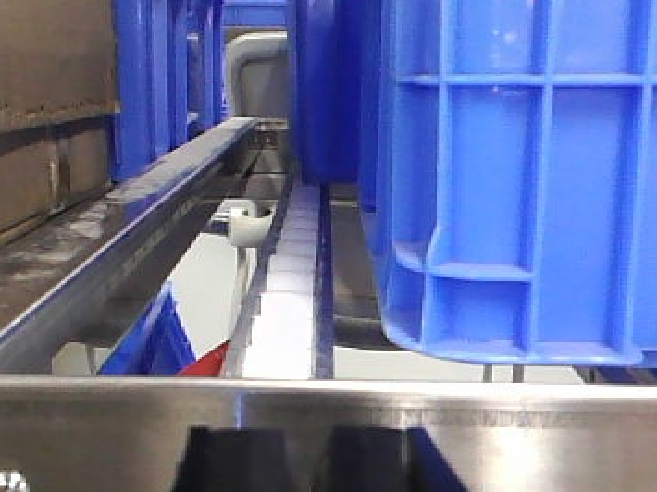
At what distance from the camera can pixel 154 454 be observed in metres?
0.210

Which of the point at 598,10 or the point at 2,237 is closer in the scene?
the point at 598,10

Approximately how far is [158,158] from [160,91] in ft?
0.200

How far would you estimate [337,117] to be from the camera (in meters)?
0.682

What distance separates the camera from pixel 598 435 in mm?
222

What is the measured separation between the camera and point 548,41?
0.234 meters

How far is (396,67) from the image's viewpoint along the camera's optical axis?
10.75 inches

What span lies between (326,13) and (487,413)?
45.7 cm

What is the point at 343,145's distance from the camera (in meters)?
0.698

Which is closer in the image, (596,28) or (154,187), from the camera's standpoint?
(596,28)

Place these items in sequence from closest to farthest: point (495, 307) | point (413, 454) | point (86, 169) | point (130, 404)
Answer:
point (413, 454)
point (130, 404)
point (495, 307)
point (86, 169)

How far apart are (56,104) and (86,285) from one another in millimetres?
143

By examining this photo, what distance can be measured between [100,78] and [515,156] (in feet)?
1.298

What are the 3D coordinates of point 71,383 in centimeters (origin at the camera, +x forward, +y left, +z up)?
(21.1, 6.0, -3.2)

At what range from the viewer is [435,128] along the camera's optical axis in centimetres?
24.7

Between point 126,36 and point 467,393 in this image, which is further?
point 126,36

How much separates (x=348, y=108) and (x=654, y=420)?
47.8cm

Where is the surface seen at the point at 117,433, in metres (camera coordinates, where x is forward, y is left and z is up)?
(0.207, 0.048, -0.043)

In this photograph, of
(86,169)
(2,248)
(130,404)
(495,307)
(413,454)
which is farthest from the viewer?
(86,169)

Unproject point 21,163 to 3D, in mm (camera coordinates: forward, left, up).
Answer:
(459, 154, 41)

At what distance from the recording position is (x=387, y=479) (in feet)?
0.330

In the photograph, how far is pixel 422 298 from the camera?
0.256 meters

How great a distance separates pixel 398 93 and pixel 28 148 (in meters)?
0.263
